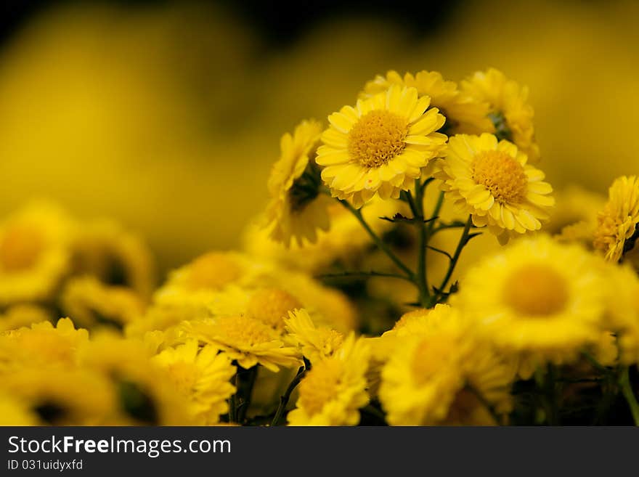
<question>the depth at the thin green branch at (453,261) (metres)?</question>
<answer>0.313</answer>
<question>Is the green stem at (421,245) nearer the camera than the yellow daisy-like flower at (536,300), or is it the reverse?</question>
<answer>yellow daisy-like flower</answer>
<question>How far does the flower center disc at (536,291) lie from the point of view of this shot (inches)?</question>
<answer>9.5</answer>
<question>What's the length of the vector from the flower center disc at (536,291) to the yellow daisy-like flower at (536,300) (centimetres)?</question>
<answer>0.2</answer>
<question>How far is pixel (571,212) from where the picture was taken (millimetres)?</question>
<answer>389</answer>
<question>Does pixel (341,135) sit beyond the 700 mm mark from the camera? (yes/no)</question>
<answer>no</answer>
